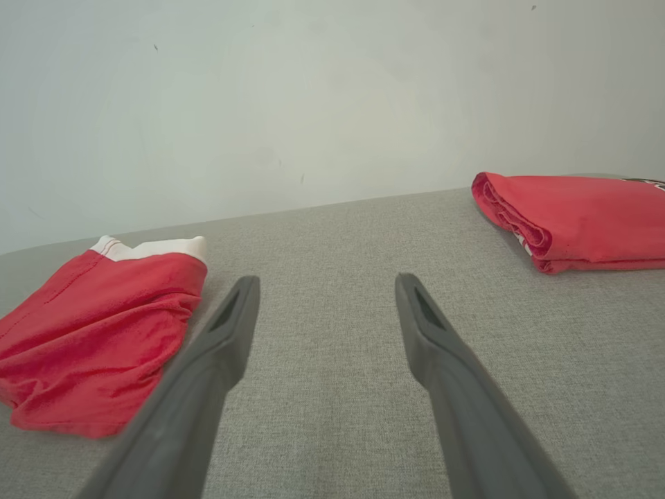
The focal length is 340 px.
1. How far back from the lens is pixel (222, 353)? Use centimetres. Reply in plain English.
The depth of pixel (222, 353) is 8.1 centimetres.
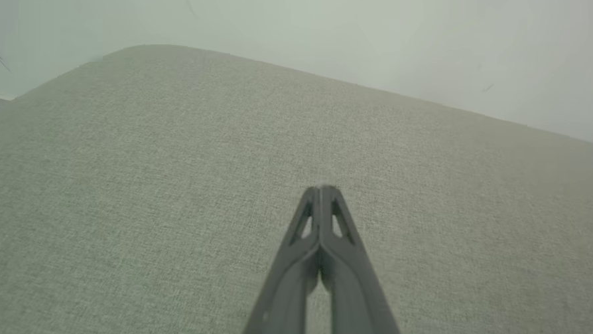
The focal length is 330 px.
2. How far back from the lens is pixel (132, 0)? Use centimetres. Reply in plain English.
The depth of pixel (132, 0) is 63.5 centimetres.
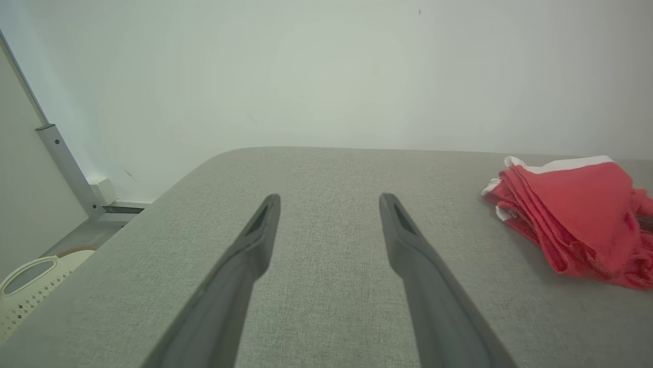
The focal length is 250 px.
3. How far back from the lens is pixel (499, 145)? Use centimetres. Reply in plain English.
The depth of pixel (499, 145) is 61.8 centimetres.
